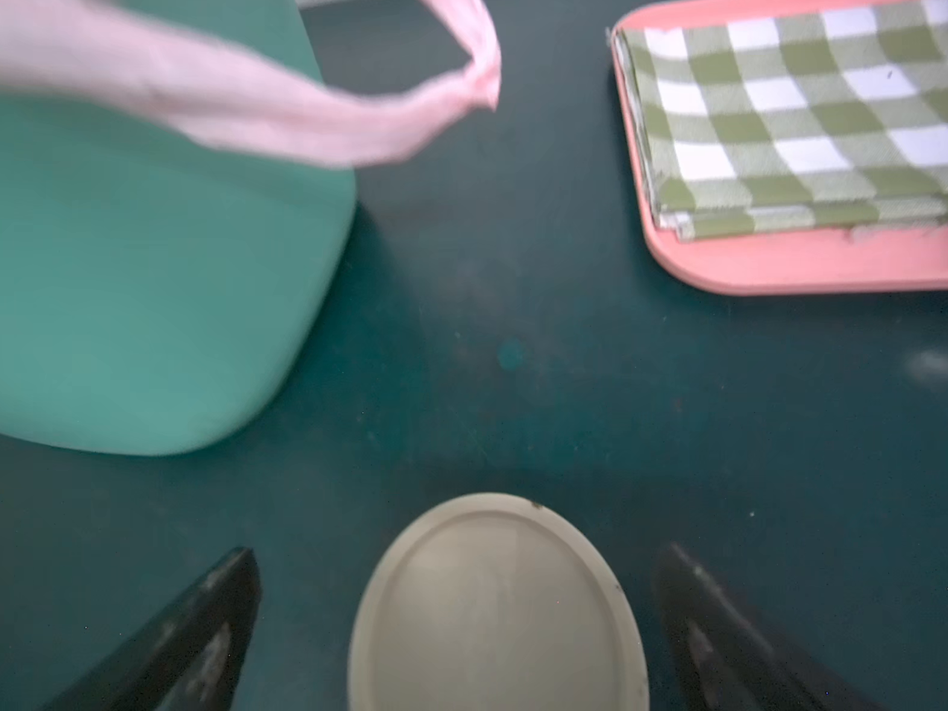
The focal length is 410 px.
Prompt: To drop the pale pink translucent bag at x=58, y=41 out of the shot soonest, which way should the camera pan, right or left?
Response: right

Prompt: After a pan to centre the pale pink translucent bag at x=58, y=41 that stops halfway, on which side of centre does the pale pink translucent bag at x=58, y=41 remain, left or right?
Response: left

